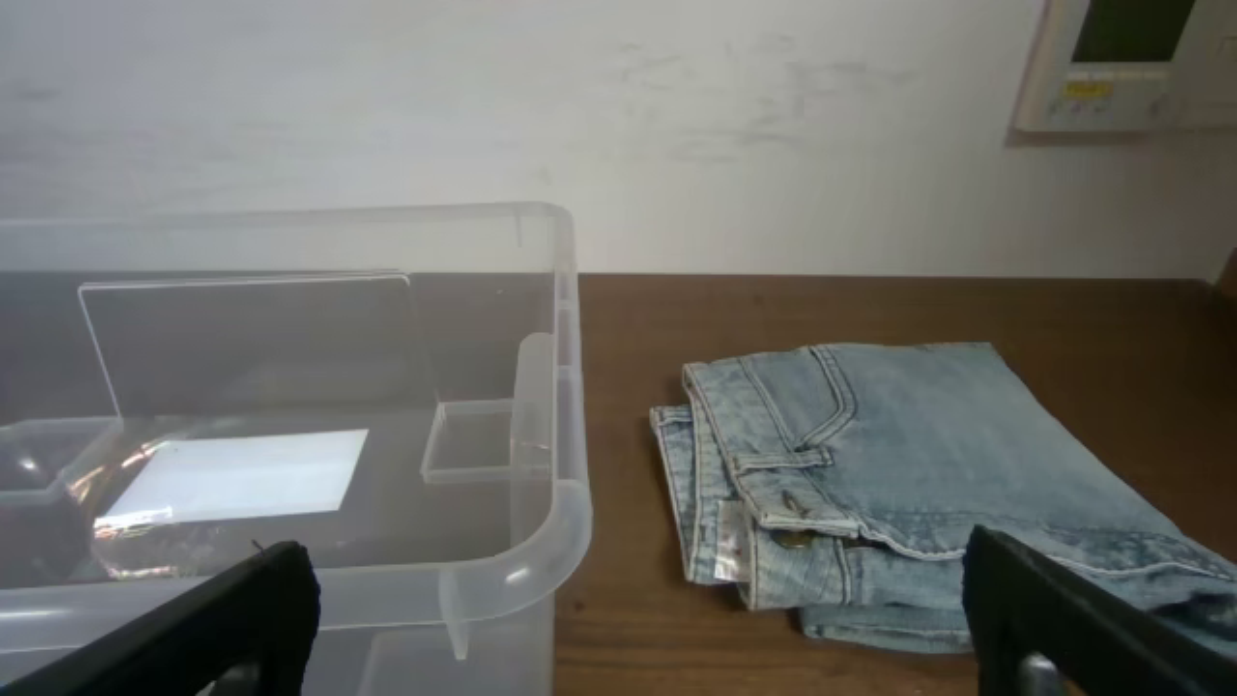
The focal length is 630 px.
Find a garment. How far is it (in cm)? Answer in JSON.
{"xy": [882, 445], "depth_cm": 33.1}
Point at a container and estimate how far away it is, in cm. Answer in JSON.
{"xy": [290, 376], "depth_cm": 40.3}
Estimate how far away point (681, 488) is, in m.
0.330
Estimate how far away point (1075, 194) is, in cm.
57.9
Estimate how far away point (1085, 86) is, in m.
0.526
